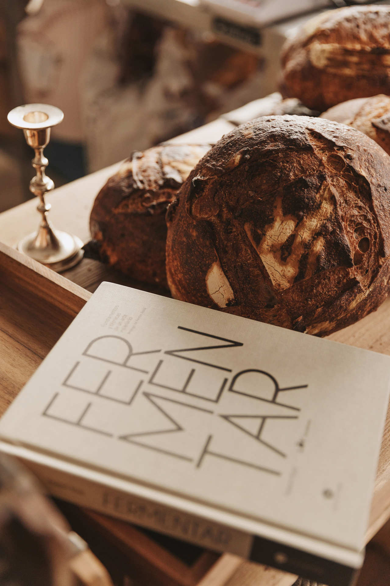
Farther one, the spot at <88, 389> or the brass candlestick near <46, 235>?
the brass candlestick near <46, 235>
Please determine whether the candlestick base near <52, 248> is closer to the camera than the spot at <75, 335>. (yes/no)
no
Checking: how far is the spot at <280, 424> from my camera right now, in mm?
about 544 mm
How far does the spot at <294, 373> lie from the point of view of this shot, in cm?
about 57 cm
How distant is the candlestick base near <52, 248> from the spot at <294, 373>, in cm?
about 33 cm
